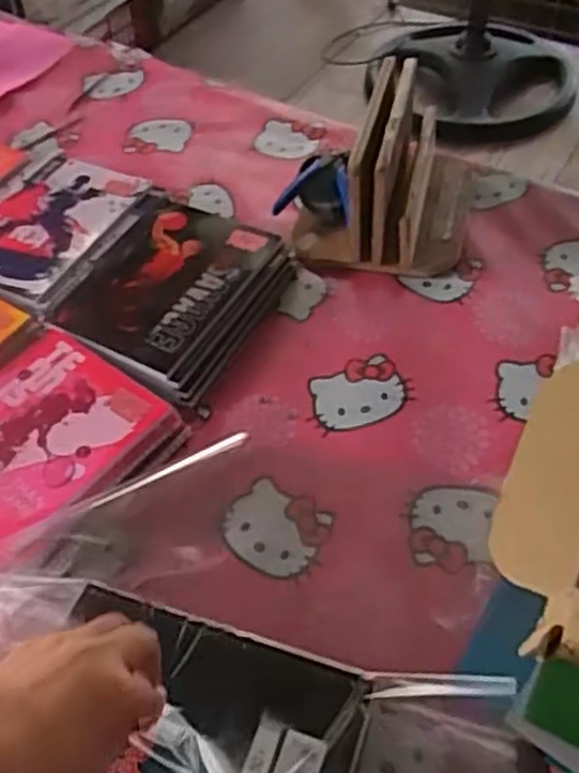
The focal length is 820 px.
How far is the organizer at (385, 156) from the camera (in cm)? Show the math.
Endpoints: (391, 57), (391, 274)
Real size ≈ 21.6 cm
Size in pixels = 274 - 57 = 217 px
Depth = focal length · real size / size in pixels = 820 · 21.6 / 217 = 81.6 cm
